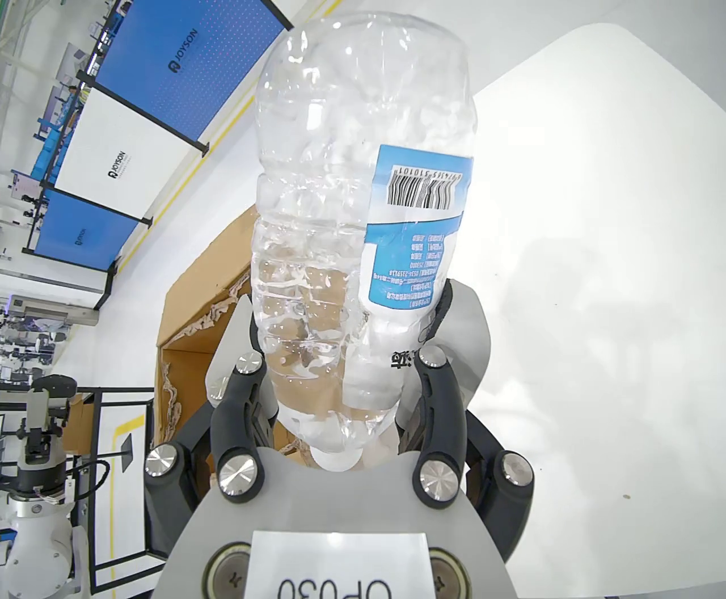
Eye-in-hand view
Input: How much distance separates the camera from the spot at (223, 136)?
Output: 265 cm
Input: does the spot at (220, 271) sit closer to the lens than the spot at (586, 311) does
Output: nope
Input: How much distance separates the camera from the spot at (146, 284)?
Output: 286 cm
Input: How much farther into the scene does the spot at (191, 60) lie than the spot at (537, 79)?
Output: 179 cm
Input: Camera-to-spot at (198, 228) range?
Output: 241 cm
Input: Kindly provide the distance between the spot at (146, 284) and the spot at (586, 311).
Output: 352 cm
Input: Please estimate how far the spot at (537, 79) lies from the spot at (198, 228).
Output: 262 cm
